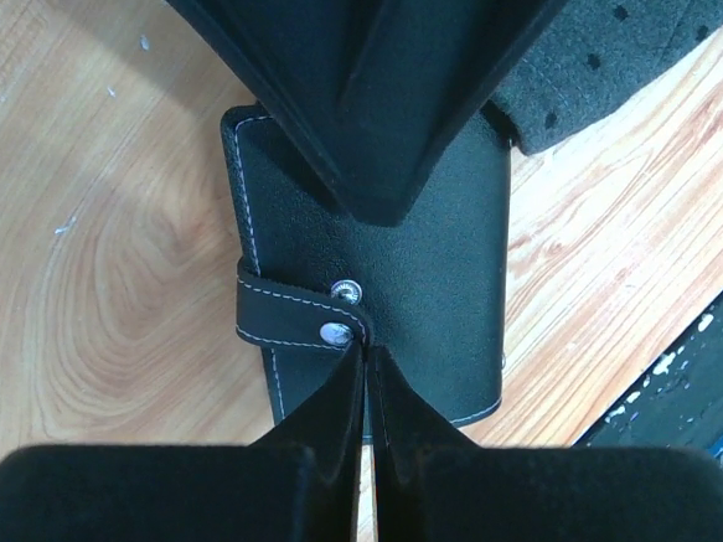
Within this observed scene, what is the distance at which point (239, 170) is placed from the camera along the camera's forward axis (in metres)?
0.134

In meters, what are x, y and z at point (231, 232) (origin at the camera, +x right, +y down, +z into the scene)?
(-0.038, -0.011, 0.156)

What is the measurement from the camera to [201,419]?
17.5cm

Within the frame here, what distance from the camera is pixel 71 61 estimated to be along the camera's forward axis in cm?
13.3

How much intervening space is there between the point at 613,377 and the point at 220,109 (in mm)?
176

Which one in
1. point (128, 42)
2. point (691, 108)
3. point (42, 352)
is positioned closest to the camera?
point (128, 42)

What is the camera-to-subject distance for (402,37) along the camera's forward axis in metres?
0.091

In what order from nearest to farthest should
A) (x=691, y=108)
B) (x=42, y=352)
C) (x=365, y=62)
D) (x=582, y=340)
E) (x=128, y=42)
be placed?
(x=365, y=62)
(x=128, y=42)
(x=42, y=352)
(x=691, y=108)
(x=582, y=340)

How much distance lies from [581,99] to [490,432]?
0.413ft

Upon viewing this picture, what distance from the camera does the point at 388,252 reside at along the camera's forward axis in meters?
0.143

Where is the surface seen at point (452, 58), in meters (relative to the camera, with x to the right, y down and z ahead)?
(0.016, -0.038, 0.096)

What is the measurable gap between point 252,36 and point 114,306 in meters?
0.098

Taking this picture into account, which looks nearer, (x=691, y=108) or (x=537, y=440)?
(x=691, y=108)

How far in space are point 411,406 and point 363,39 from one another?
6.4 centimetres

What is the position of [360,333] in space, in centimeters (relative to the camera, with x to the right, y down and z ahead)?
(0.0, 1.6, 14.1)

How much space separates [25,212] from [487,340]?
0.132 m

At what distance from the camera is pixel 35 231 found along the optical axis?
0.473 ft

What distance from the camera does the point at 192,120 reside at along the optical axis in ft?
0.471

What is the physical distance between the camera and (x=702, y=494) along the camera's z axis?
32 millimetres

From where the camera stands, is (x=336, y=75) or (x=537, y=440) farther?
(x=537, y=440)

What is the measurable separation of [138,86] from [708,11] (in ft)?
0.527

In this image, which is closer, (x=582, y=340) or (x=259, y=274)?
(x=259, y=274)

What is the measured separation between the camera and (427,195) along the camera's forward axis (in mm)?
141
